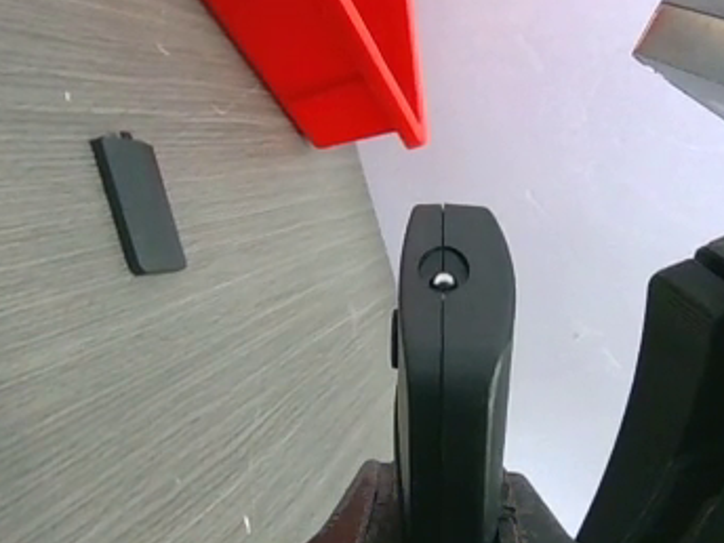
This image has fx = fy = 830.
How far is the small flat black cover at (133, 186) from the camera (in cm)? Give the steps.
Real size ≈ 6.0 cm
Edges: (118, 133), (159, 274)
Apparent size = √((159 − 118)² + (274 − 133)²) = 147 px
Distance from the camera = focal length × real size ÷ apparent size = 830 × 6.0 ÷ 147 = 33.9 cm
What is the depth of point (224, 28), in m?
0.467
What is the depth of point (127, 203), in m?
0.334
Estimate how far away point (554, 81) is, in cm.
68.9
